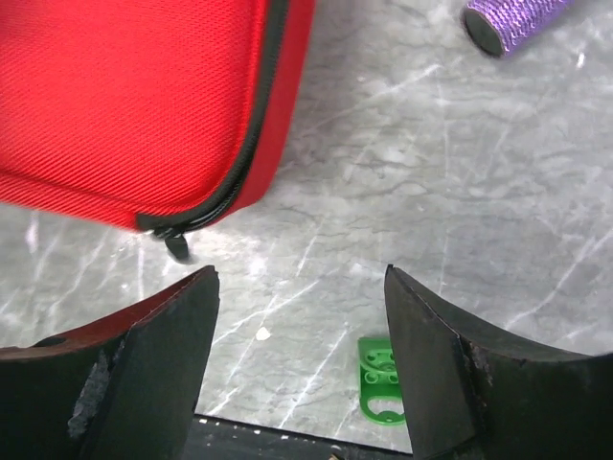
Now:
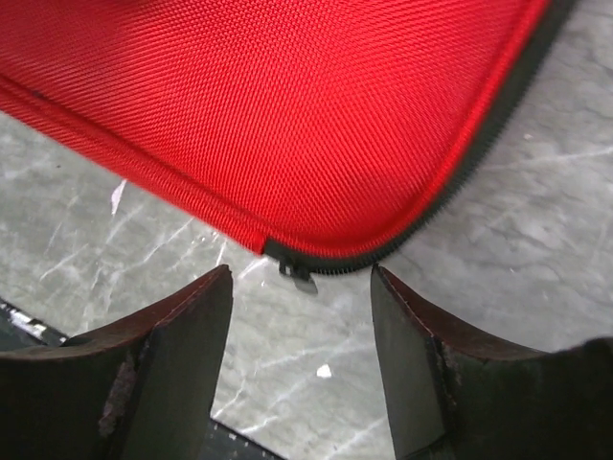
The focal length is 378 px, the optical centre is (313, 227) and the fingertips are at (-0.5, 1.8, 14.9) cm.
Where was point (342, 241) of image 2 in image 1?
[194, 194]
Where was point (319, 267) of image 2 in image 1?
[185, 221]
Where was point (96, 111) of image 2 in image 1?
out of view
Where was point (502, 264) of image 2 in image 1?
[376, 192]
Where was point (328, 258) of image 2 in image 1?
[186, 212]
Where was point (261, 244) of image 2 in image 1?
[134, 221]
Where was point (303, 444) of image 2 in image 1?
[266, 406]
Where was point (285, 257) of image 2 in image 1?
[156, 225]
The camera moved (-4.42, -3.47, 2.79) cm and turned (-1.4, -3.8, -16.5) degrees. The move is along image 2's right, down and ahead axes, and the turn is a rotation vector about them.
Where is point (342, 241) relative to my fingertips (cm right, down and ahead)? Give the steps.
Same point in image 1: (194, 194)
Lens distortion: small
Corrected for the turn = (194, 194) rotated by (1.4, 3.8, 16.5) degrees = (236, 157)
Disparity in x = 236 - 342 = -106 px
Pixels from centre = 236 - 313 = -77 px
Depth = (focal length × move right - pixels from centre × move ahead) / disparity = (378 × (-4.42) - (-77) × 2.79) / (-106) = (-1670.76 - (-214.83)) / (-106) = -1455.93 / (-106) = 13.7 cm
Right of the camera = (x - centre x) × depth / focal length = (342 - 313) × 13.7 / 378 = 1.1 cm
Down from the camera = (y - centre y) × depth / focal length = (241 - 227) × 13.7 / 378 = 0.5 cm
Offset = (right, down, depth) - fingertips = (1.1, 0.5, 13.7) - (-0.5, 1.8, 14.9) = (1.6, -1.3, -1.2) cm
Between the fingers? maybe
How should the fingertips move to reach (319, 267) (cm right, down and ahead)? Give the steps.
Same point in image 1: (185, 221)
Lens distortion: small
Corrected for the turn = (185, 221) rotated by (1.4, 3.8, 16.5) degrees = (220, 180)
Disparity in x = 220 - 319 = -99 px
Pixels from centre = 220 - 313 = -93 px
Depth = (focal length × move right - pixels from centre × move ahead) / disparity = (378 × (-4.42) - (-93) × 2.79) / (-99) = (-1670.76 - (-259.47)) / (-99) = -1411.29 / (-99) = 14.3 cm
Right of the camera = (x - centre x) × depth / focal length = (319 - 313) × 14.3 / 378 = 0.2 cm
Down from the camera = (y - centre y) × depth / focal length = (267 - 227) × 14.3 / 378 = 1.5 cm
Offset = (right, down, depth) - fingertips = (0.2, 1.5, 14.3) - (-0.5, 1.8, 14.9) = (0.7, -0.3, -0.6) cm
Between the fingers? yes
